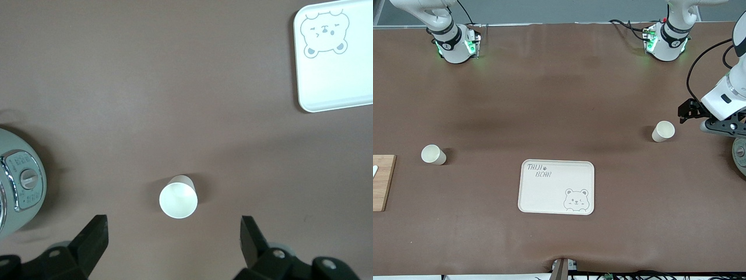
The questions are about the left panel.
What is the current distance between the fingertips and the grey pot seen at (18,186)?
a. 1818 mm
b. 858 mm
c. 405 mm
d. 3853 mm
c
